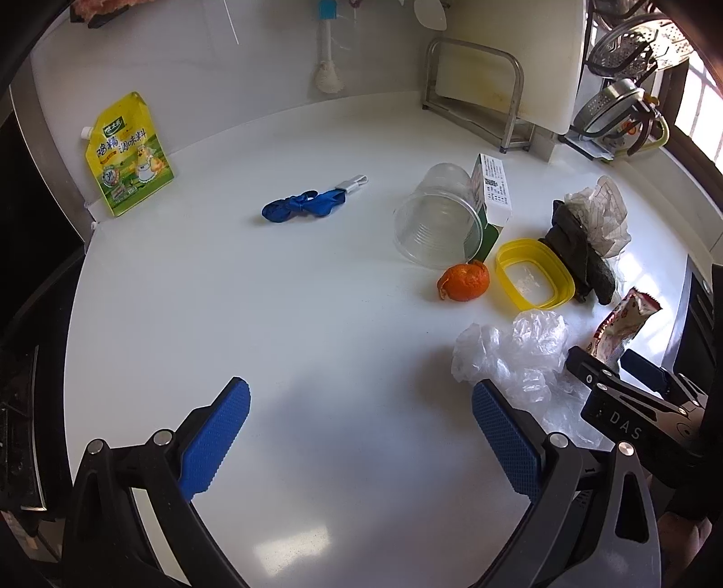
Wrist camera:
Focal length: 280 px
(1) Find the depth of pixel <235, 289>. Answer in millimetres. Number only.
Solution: 214
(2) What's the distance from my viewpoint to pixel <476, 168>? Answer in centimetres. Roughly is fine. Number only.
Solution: 24
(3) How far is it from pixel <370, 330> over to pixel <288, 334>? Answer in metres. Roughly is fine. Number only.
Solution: 0.06
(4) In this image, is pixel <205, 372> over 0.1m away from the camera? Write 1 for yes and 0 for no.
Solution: 1
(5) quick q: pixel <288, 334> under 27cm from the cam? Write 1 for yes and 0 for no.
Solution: 1
